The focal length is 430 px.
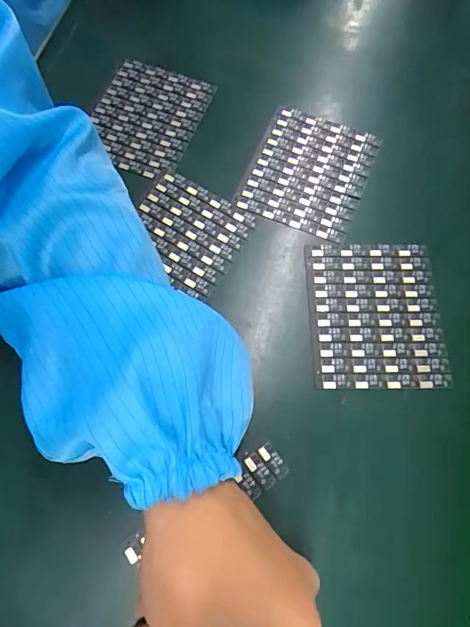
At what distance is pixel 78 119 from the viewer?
246 mm

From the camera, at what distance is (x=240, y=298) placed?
293mm

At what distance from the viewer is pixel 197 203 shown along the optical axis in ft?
1.039

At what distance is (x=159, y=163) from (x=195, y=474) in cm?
23.8

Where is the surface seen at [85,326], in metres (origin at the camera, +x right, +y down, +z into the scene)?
(-0.068, 0.006, 0.195)

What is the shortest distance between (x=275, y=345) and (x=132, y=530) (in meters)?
0.138

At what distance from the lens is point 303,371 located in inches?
10.91

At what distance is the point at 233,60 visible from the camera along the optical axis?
0.468 meters

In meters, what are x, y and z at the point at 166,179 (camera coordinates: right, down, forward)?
(-0.051, -0.100, 0.324)

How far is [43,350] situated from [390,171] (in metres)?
0.378

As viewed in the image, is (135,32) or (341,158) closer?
(341,158)

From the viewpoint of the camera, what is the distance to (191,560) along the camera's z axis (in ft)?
0.573

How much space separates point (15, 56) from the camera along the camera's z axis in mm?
242

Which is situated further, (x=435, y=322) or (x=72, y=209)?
(x=435, y=322)

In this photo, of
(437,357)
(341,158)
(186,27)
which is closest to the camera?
(437,357)

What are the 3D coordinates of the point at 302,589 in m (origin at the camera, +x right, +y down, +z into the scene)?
(0.029, 0.120, 0.188)

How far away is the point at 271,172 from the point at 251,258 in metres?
0.074

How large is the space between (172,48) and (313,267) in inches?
13.89

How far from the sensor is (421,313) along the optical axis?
0.959 feet

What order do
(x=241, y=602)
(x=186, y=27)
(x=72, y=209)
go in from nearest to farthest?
1. (x=241, y=602)
2. (x=72, y=209)
3. (x=186, y=27)

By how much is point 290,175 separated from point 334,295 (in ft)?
0.331

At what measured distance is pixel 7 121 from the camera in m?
0.209

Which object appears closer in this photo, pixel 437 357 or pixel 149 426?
pixel 149 426
